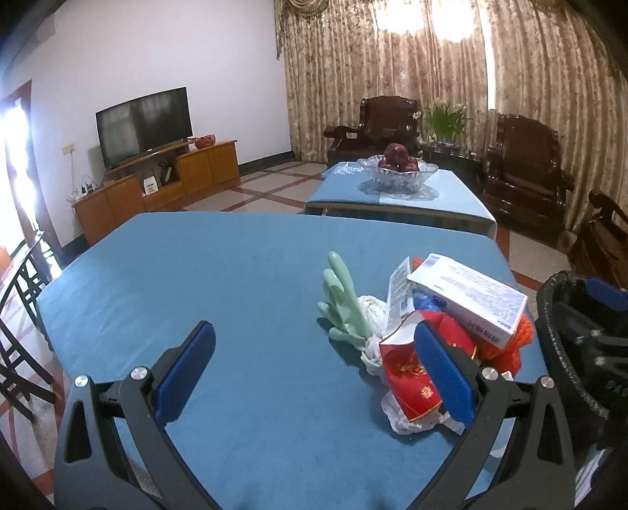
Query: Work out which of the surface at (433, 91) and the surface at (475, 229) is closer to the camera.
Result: surface at (475, 229)
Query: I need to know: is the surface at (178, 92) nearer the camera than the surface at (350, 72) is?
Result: Yes
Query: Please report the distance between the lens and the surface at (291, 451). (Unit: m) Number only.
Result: 0.17
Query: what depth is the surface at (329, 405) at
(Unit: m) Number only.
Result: 0.22
